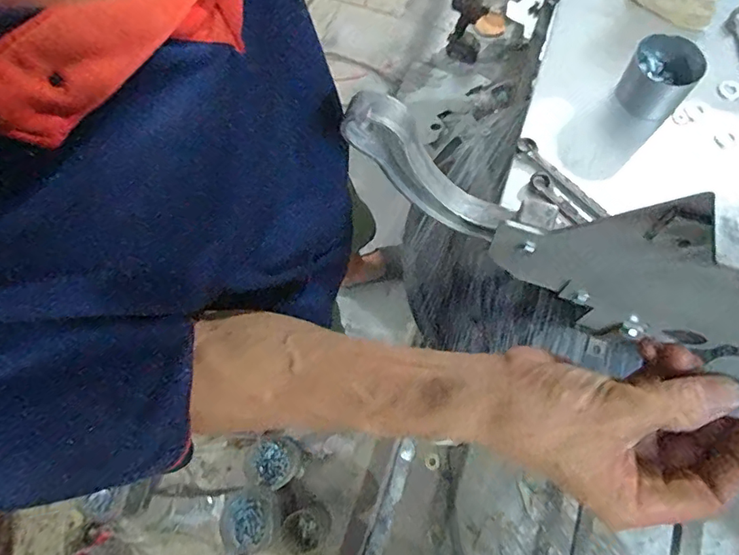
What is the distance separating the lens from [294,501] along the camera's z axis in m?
1.295

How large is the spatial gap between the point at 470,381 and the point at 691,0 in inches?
19.47

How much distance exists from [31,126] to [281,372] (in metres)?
0.196

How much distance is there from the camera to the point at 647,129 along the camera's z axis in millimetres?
482

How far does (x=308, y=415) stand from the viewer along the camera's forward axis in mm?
313

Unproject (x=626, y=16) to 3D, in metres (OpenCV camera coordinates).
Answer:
(0.287, -0.291, 0.527)

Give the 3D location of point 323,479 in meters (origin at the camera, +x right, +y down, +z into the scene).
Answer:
(-0.114, 0.523, 1.348)

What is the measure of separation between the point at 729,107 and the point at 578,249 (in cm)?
28.1

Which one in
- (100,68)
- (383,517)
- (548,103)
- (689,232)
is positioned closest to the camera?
(100,68)

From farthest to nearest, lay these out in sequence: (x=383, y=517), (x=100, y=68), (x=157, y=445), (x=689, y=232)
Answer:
1. (x=383, y=517)
2. (x=157, y=445)
3. (x=689, y=232)
4. (x=100, y=68)

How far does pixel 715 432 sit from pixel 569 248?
6.12 inches

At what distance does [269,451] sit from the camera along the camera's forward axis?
1338mm

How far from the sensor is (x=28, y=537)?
4.300 ft

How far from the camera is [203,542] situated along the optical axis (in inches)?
52.37

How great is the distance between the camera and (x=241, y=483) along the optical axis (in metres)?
1.300

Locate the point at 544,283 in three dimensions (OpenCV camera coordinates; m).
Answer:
(0.159, 0.005, 0.445)

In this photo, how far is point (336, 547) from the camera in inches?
50.27

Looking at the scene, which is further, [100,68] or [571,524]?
[571,524]

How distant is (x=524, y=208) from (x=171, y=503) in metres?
1.316

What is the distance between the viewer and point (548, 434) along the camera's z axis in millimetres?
238

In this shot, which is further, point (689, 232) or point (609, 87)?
point (609, 87)

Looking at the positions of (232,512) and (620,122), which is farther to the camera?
(232,512)

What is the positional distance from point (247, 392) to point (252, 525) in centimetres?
107.4
